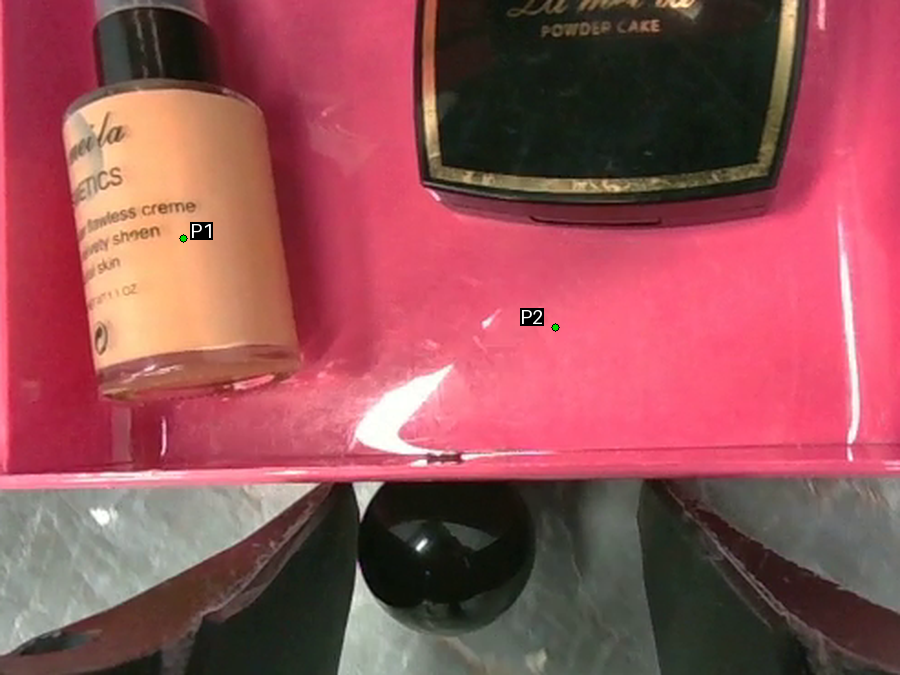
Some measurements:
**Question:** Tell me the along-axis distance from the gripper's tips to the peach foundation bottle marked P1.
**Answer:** 3 cm

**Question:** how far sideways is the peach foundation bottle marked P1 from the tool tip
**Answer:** 5 cm to the left

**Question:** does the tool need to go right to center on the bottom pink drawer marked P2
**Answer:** yes

